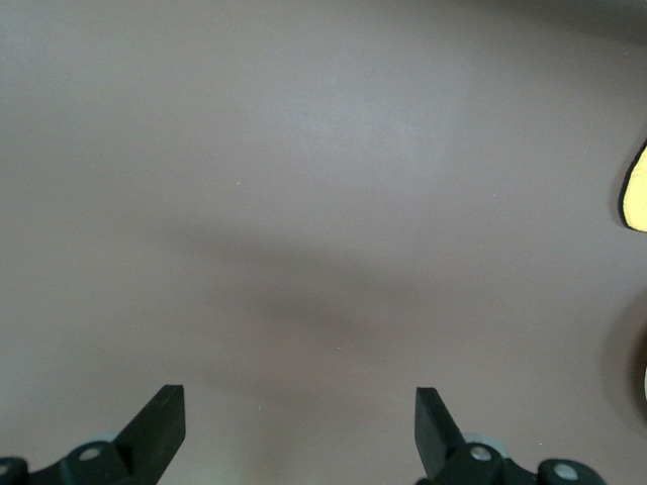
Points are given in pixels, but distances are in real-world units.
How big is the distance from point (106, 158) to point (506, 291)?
627 mm

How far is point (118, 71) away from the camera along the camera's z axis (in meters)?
0.548

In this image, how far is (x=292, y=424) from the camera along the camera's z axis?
636 millimetres

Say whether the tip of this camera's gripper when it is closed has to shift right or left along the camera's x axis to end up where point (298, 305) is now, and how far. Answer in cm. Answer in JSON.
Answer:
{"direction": "left", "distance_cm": 3.2}

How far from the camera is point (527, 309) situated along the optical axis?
591 mm

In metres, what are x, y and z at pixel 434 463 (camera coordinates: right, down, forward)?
(0.035, 0.070, 0.125)

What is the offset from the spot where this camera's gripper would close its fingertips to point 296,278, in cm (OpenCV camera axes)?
(-3.5, -1.5, 42.6)

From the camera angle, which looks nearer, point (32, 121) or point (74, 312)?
point (32, 121)

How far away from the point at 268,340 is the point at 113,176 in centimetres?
33.7

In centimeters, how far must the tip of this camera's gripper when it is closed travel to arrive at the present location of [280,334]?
45.4

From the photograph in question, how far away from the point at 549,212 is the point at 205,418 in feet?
2.045

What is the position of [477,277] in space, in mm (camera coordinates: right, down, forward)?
(226, 45, 584)

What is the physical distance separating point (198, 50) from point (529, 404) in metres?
0.730

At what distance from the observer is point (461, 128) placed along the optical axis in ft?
1.797

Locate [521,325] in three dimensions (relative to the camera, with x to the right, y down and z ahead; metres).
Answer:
(0.298, 0.121, 0.596)

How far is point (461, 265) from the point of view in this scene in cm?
58.2

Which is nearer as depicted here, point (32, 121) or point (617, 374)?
point (32, 121)

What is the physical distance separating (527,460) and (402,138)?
0.555 m

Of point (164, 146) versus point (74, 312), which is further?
point (74, 312)

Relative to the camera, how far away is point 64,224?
59.0 cm

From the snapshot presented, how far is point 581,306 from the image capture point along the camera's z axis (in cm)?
58.8

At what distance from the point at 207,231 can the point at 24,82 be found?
1.090 ft

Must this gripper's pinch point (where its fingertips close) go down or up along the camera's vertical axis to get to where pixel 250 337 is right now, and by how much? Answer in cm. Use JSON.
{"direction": "down", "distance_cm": 8.0}

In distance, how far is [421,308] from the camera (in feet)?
1.950

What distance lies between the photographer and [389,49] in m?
0.533
